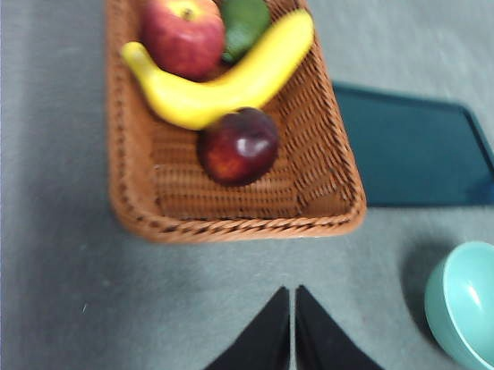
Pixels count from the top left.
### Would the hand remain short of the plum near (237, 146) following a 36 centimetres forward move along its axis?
no

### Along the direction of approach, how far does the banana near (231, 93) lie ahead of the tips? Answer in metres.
Around 0.254 metres to go.

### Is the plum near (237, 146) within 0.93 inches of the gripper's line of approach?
no

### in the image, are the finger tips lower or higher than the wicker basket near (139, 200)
The finger tips are lower in the image.

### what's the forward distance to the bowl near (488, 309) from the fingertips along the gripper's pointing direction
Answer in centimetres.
24.9 centimetres forward.

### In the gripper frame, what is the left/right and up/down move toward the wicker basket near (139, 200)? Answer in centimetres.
Move 10.2 centimetres to the left and 2.3 centimetres down.

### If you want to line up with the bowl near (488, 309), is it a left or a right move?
I'd say right.

